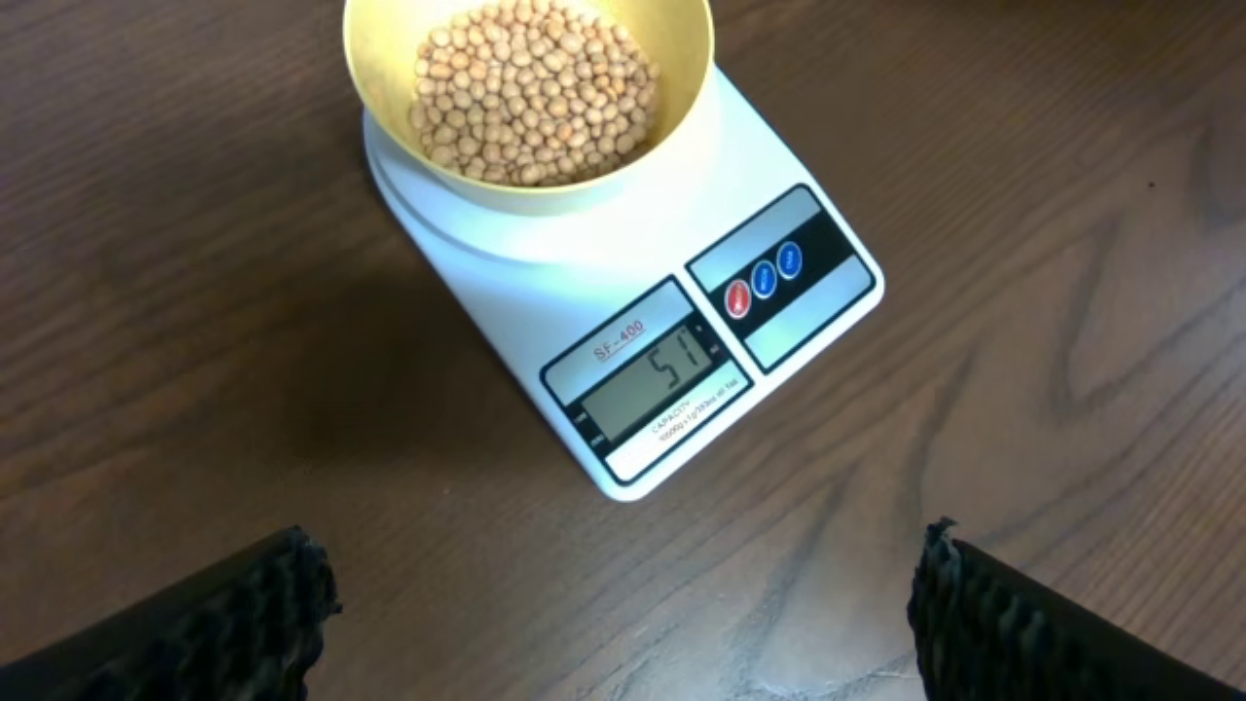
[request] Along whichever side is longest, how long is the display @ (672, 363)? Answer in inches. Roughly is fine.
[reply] around 2 in
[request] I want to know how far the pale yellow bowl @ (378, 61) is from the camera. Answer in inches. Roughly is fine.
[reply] Its depth is about 8 in.
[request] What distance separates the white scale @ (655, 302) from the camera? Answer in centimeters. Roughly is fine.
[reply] It's roughly 25 cm from the lens.
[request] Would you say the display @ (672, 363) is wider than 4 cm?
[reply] nope
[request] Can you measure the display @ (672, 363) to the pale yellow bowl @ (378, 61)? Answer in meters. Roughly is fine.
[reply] Roughly 0.15 m in a straight line.
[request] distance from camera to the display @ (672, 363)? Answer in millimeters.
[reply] Roughly 248 mm from the viewpoint.
